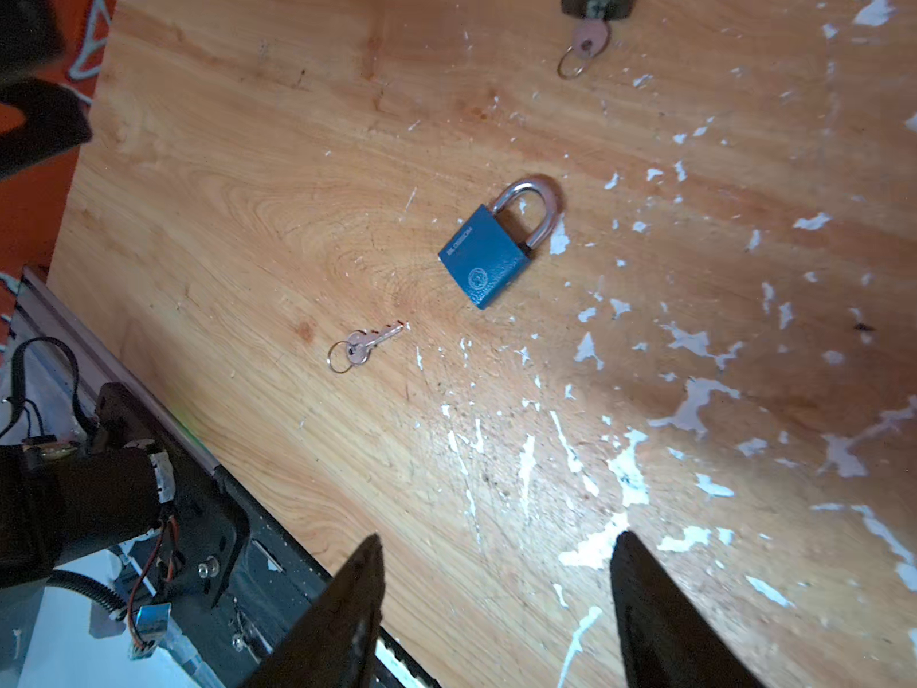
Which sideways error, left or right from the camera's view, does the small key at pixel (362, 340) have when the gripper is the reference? Left.
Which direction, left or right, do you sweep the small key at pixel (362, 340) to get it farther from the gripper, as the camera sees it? Left.
